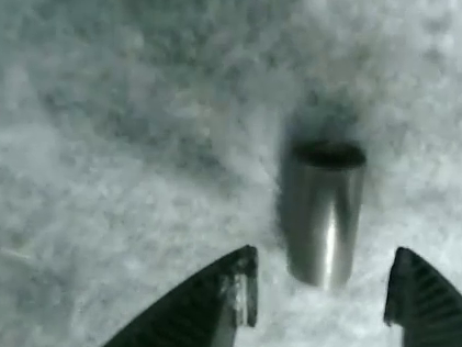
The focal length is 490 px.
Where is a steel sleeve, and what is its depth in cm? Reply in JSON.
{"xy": [324, 203], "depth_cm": 12.1}
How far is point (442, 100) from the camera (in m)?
0.12
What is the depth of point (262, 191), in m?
0.13
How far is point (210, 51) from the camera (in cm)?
11.6
